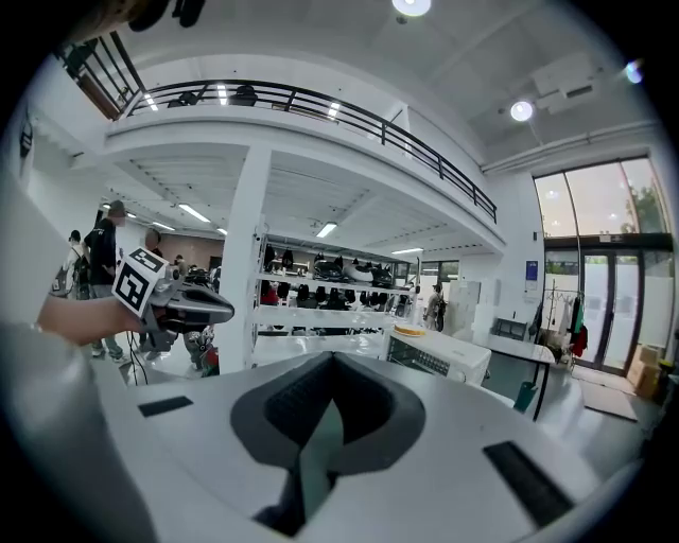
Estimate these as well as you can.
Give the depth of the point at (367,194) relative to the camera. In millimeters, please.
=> 2272mm
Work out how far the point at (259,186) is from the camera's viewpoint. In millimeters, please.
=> 1222mm
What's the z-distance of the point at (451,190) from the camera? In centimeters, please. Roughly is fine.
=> 194cm
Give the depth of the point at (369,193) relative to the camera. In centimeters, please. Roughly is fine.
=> 222cm
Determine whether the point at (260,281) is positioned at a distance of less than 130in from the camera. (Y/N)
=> Y
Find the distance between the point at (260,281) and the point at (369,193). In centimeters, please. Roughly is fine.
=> 197cm
